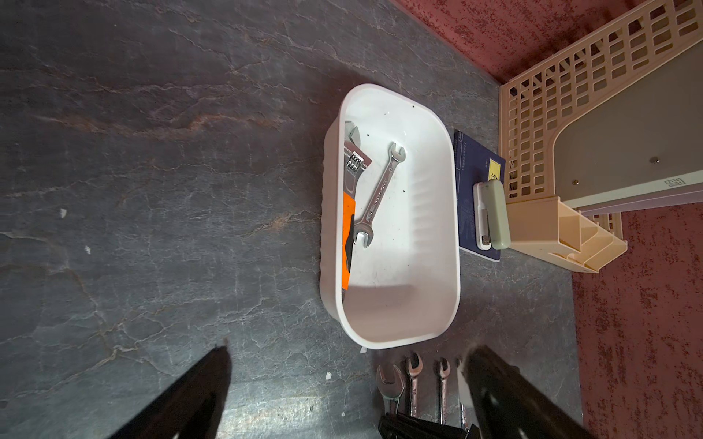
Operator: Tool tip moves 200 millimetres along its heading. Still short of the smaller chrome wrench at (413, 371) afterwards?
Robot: no
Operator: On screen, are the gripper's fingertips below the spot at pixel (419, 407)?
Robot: no
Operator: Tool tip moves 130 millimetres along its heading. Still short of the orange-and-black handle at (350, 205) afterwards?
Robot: yes
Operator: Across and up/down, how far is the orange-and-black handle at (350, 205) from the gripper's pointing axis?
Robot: right by 0.2 centimetres / down by 2.9 centimetres
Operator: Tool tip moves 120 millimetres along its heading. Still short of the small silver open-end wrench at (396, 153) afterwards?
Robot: yes
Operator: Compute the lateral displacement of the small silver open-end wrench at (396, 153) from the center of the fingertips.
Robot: right by 6.7 centimetres
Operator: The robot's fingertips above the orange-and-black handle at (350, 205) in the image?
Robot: no
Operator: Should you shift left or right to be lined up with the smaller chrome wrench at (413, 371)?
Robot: right
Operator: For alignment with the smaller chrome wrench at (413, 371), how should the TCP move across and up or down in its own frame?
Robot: right by 8.4 centimetres / down by 22.1 centimetres
